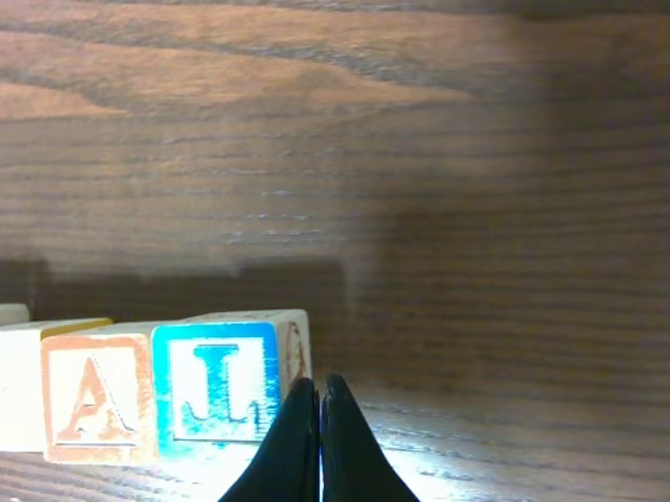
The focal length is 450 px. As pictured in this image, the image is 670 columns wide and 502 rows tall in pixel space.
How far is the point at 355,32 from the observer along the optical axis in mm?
127

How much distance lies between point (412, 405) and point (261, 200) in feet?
0.228

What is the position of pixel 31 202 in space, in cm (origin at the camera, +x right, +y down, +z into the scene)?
(-9.9, -1.6, 14.2)

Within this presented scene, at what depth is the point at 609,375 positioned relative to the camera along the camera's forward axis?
113mm

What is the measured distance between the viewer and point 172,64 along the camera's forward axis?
5.34 inches

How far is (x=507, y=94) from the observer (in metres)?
0.119

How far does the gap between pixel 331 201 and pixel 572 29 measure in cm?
7.5

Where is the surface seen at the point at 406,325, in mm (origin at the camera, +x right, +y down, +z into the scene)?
(19, 20, 121)

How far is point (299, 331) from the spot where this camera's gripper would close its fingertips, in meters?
0.025

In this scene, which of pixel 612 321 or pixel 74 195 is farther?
pixel 74 195

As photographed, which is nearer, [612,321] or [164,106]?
[612,321]

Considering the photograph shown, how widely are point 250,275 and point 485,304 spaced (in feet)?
0.209

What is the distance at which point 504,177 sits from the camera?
11.9 cm

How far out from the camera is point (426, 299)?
12.0 centimetres

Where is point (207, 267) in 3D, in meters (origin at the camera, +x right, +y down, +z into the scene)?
(-0.037, 0.005, 0.131)

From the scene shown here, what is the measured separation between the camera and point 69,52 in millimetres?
142

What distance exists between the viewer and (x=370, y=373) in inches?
4.80

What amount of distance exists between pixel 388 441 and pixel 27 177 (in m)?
0.139

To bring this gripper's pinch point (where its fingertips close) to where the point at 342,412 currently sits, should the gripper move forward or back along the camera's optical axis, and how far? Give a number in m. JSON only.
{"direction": "back", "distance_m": 0.019}

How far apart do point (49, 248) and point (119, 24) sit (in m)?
0.075

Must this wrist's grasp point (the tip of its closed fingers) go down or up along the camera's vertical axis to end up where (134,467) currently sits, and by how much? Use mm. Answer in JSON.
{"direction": "down", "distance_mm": 31}

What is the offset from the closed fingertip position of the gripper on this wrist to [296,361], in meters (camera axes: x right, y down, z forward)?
(-0.004, -0.008, 0.014)

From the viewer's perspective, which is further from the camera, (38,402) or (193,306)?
(193,306)

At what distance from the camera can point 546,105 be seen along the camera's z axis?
0.386ft

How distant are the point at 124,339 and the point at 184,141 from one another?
0.063m
